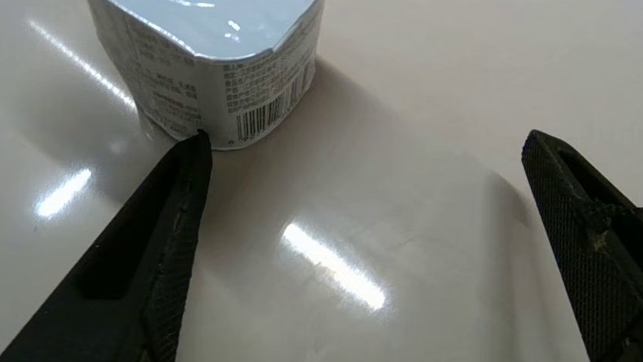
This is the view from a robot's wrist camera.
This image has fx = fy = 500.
- between pixel <161, 307> and pixel <510, 64> which is further from camera
- pixel <510, 64>
- Say the depth of pixel <506, 200>. Answer in millimetres.
- roughly 148 millimetres
- What's the front-to-back distance from pixel <270, 20> to pixel <224, 330>, relative to the camera (millimetres)?
- roughly 35 millimetres
- Answer this for the image: pixel <186, 129> closer to the camera than pixel <233, 29>?
- no
- How far are pixel <186, 129> and pixel <506, 200> from each other (millimetres)?
- roughly 94 millimetres
- Please determine how far apart pixel <270, 20> and pixel <510, 64> are. Answer in millimetres.
- roughly 107 millimetres
